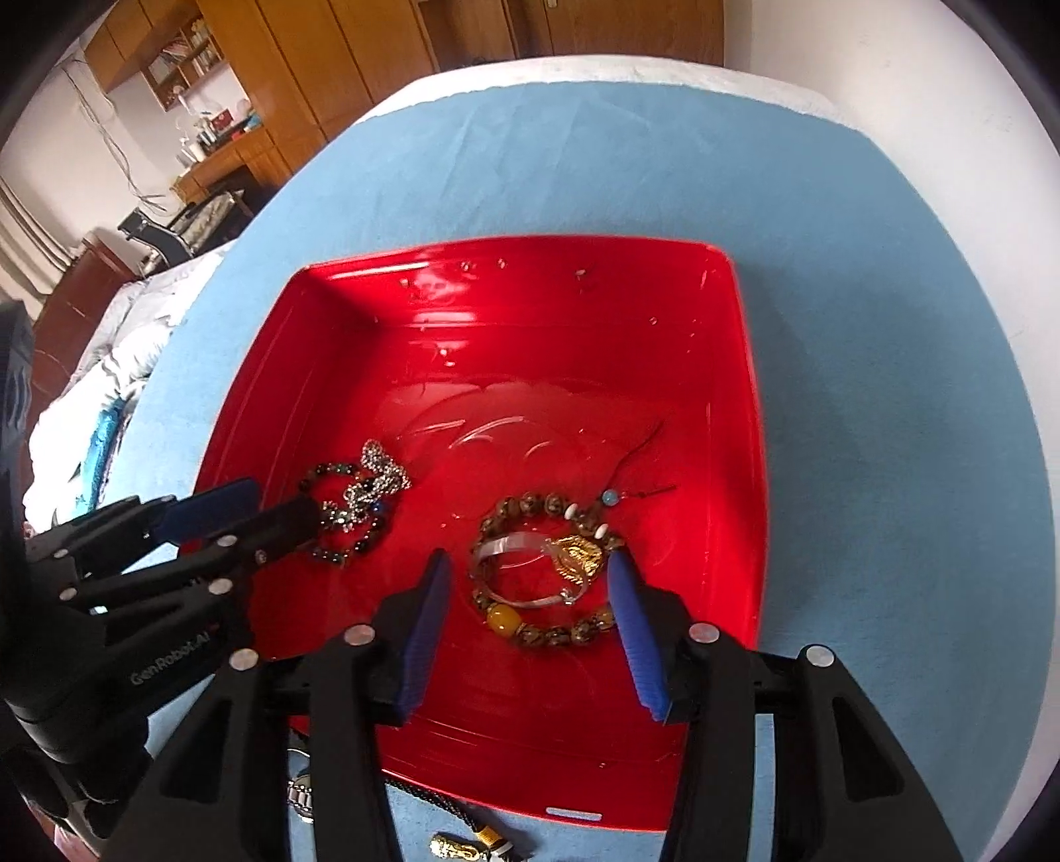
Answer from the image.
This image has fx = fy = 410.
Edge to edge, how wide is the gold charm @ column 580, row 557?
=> 19 mm
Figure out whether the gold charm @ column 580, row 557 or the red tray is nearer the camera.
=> The gold charm
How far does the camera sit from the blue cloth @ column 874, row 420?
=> 175 mm
